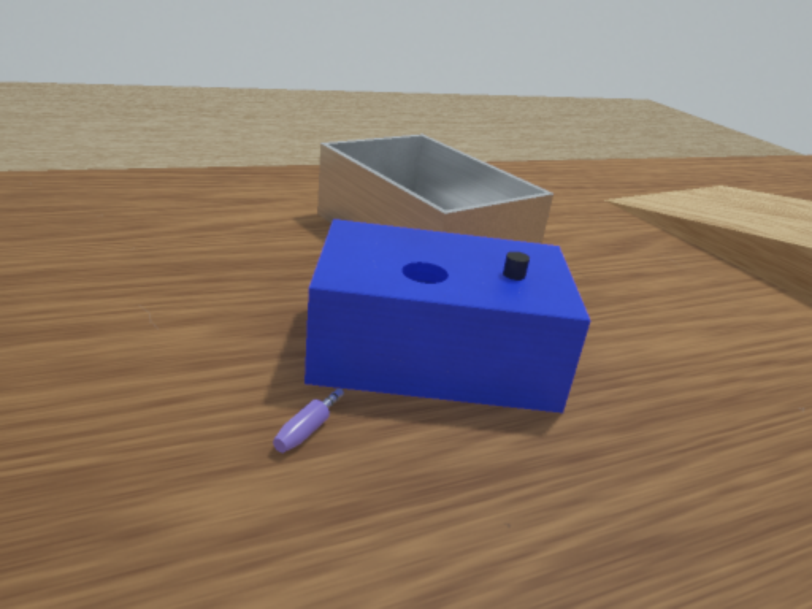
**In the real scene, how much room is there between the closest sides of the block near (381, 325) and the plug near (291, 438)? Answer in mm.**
approximately 7 mm

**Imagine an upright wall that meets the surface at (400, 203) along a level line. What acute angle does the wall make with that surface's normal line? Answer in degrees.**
approximately 90°

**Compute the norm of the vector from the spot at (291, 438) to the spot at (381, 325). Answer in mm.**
approximately 53 mm

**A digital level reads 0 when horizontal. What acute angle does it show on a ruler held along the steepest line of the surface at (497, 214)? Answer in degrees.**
approximately 90°

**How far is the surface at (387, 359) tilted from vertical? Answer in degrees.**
approximately 0°

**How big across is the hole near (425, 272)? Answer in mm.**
approximately 19 mm

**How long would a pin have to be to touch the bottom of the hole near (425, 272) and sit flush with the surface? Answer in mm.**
approximately 8 mm

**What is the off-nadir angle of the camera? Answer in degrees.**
approximately 61°

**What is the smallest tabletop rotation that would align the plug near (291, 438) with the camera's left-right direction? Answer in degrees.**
approximately 61°

